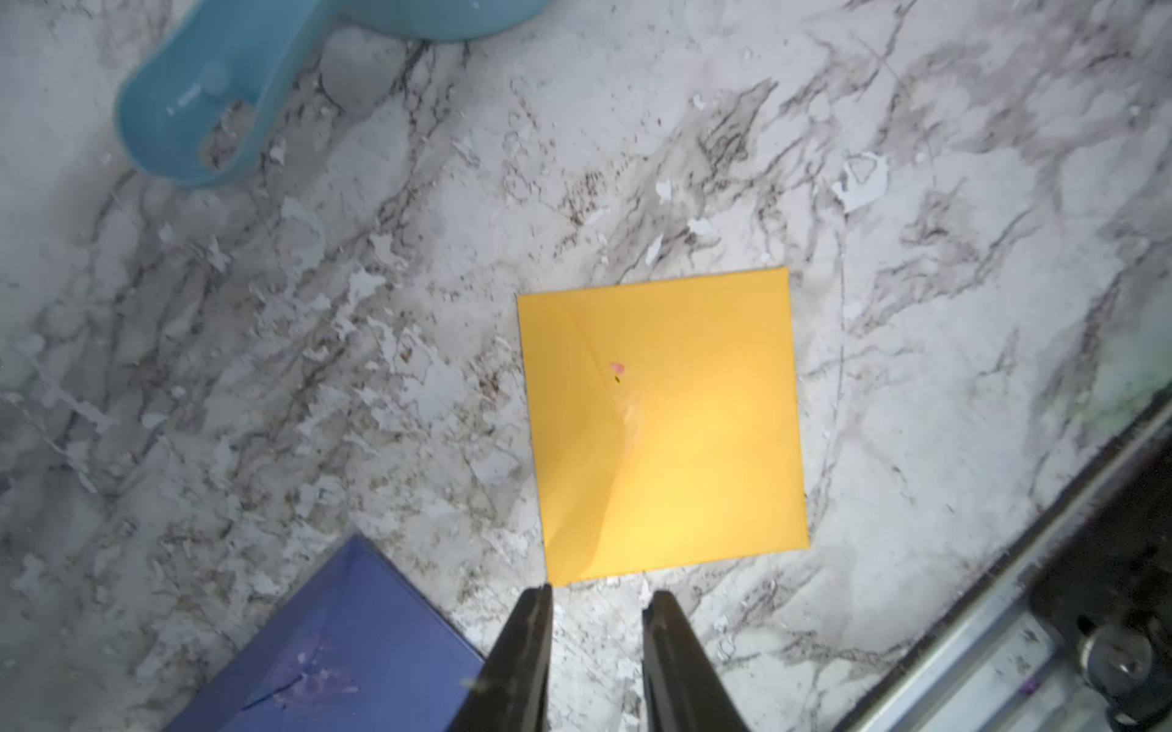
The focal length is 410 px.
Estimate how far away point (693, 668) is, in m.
0.068
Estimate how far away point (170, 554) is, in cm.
16.0
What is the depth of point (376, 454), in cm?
16.2
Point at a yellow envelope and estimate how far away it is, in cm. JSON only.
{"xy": [663, 424], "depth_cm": 16.6}
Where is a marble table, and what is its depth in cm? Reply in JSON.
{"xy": [318, 380], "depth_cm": 15.9}
